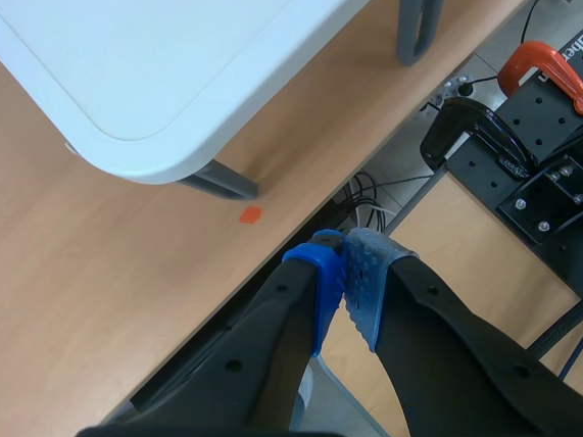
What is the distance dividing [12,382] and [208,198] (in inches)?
13.52

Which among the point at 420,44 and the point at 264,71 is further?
the point at 420,44

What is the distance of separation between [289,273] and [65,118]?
21.4 cm

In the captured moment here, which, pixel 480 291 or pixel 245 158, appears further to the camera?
pixel 245 158

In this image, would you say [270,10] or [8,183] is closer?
[270,10]

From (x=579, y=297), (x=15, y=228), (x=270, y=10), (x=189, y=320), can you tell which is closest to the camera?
(x=270, y=10)

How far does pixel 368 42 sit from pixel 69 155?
39.9 cm

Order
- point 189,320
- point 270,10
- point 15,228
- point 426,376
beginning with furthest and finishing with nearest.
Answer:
point 15,228 → point 189,320 → point 270,10 → point 426,376

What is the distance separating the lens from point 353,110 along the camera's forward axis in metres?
0.456

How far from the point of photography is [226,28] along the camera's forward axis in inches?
9.62

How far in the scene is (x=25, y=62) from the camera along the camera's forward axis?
0.257 m

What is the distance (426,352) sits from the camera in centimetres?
8.5

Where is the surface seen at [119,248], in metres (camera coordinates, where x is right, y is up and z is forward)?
(-0.212, -0.038, 0.503)

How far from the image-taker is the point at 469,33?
0.438 m

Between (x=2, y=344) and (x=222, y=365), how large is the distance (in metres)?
0.586

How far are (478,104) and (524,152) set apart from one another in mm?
63

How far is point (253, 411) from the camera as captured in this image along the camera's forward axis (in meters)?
0.060

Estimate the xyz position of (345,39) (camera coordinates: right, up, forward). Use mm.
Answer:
(62, 205, 465)

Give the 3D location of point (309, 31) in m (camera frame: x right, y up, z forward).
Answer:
(0.011, 0.110, 0.238)

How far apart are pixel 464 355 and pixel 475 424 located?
0.038 feet

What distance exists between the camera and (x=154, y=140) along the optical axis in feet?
0.811

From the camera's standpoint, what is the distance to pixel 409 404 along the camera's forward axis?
90mm

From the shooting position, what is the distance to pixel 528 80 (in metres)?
0.406
